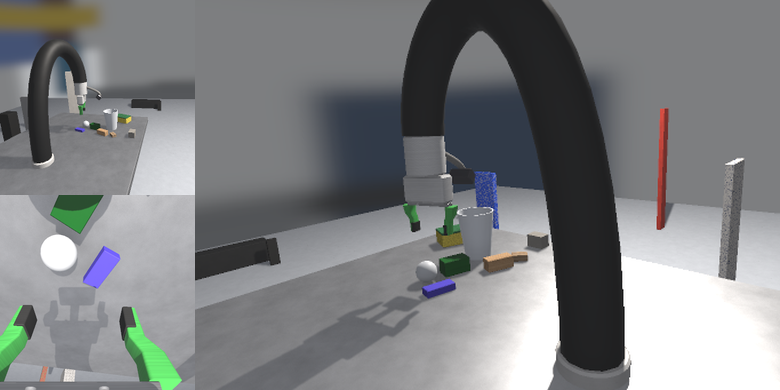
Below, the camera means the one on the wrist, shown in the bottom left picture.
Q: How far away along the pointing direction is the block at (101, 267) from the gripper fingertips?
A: Around 9.4 centimeters to go.
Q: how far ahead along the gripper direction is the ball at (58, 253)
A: 6.8 centimeters ahead.
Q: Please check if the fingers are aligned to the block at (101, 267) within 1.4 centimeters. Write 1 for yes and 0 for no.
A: 0
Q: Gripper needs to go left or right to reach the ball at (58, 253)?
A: Left!
